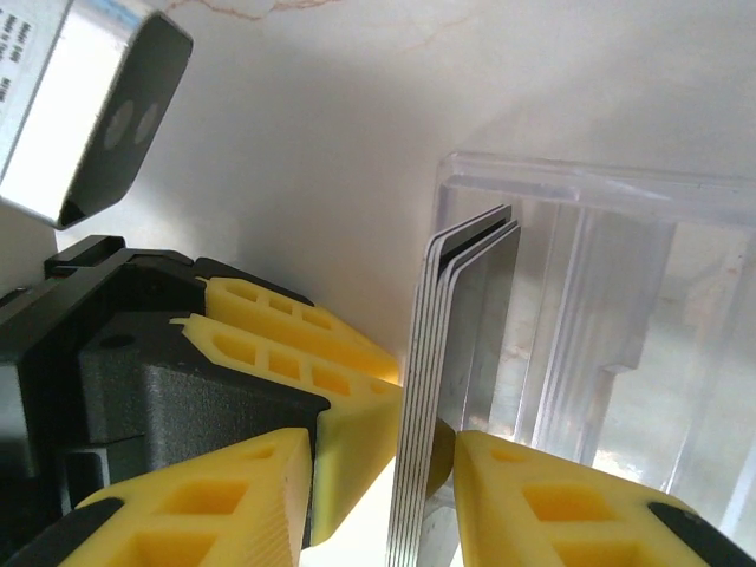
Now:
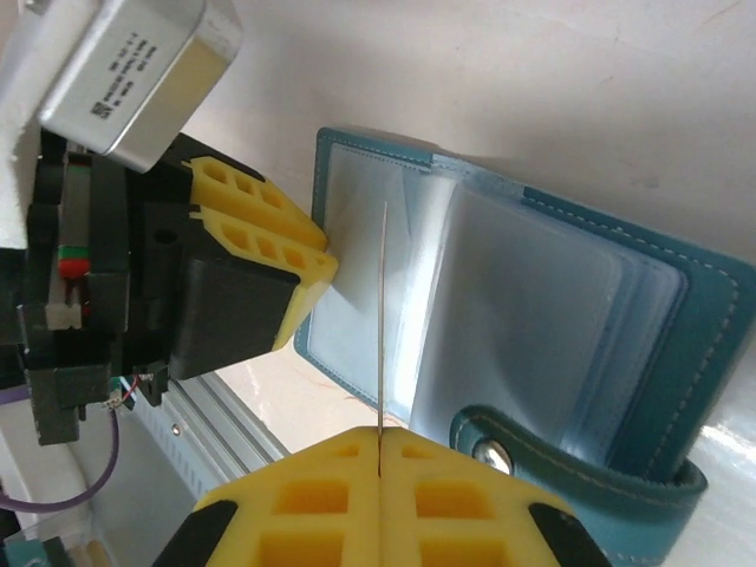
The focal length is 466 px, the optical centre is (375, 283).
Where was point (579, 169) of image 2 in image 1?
out of view
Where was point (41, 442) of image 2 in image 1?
out of view
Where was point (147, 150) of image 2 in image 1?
moved
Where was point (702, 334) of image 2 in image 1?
out of view
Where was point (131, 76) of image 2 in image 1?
moved
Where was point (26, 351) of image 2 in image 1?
out of view
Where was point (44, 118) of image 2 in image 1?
out of view
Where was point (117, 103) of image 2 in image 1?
moved
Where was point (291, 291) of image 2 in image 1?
moved
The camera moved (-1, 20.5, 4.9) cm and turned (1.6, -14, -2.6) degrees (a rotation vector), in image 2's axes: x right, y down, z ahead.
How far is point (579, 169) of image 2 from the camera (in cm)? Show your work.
In image 1: out of view, so can't triangulate
Depth by eye ≈ 12.5 cm
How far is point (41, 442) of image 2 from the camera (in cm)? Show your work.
In image 1: out of view, so can't triangulate
Depth by eye ≈ 13.0 cm
